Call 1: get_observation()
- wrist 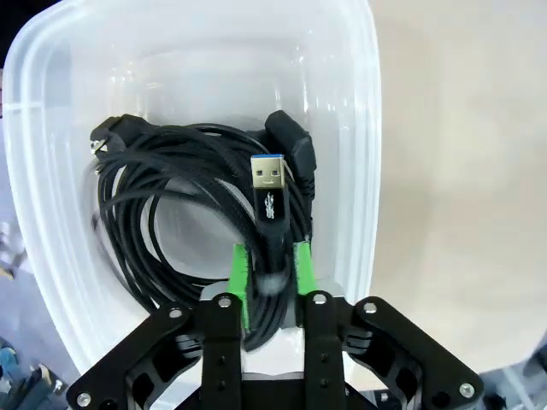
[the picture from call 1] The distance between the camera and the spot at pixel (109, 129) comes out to 0.192 meters.
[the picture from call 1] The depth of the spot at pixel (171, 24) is 0.176 meters.
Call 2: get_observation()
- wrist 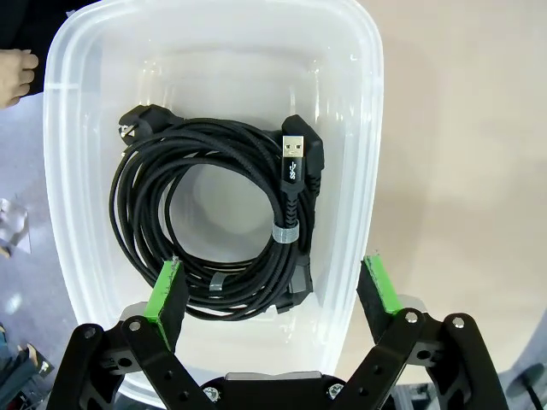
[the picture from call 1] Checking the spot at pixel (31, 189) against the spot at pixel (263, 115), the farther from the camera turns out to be the spot at pixel (263, 115).
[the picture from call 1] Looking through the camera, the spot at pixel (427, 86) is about 0.220 meters away.
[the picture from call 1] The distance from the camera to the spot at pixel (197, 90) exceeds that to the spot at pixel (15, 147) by 0.081 meters.
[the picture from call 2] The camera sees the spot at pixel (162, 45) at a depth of 0.218 meters.
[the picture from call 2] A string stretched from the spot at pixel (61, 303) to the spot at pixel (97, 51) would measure 1.926 meters.
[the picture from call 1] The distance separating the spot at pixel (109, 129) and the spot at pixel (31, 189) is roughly 0.070 meters.
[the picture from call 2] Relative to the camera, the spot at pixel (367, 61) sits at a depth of 0.142 meters.
